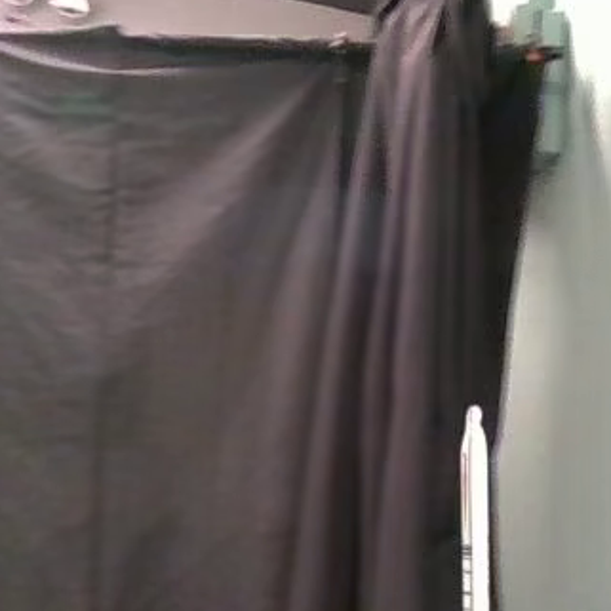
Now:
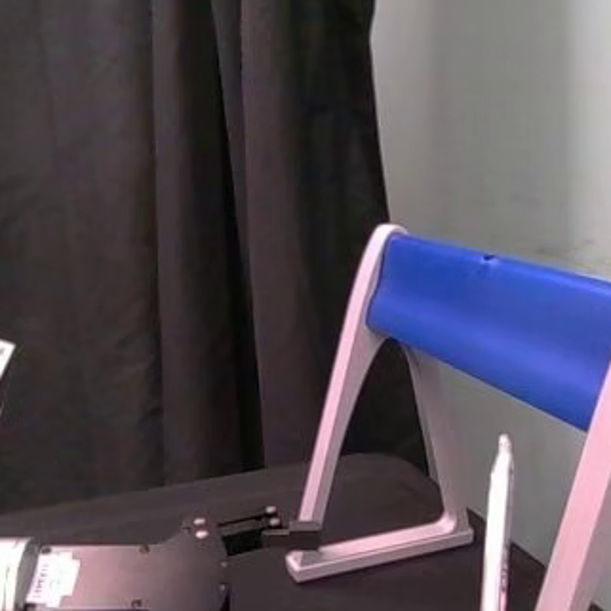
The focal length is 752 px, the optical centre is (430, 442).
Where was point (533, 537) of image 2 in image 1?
out of view
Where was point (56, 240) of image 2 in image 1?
out of view
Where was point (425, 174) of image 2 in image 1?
[537, 571]
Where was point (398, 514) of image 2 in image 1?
out of view
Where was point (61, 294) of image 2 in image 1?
out of view
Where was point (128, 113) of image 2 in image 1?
[277, 519]
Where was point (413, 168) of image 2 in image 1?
[526, 562]
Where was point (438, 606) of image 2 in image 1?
out of view
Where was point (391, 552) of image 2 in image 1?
out of view
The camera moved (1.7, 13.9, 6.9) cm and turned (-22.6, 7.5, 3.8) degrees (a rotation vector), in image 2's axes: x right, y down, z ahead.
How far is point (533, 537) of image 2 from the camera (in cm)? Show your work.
Match in image 1: out of view, so can't triangulate
Estimated depth ≈ 112.9 cm
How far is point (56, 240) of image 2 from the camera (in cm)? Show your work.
Match in image 1: out of view, so can't triangulate
Estimated depth ≈ 108.7 cm
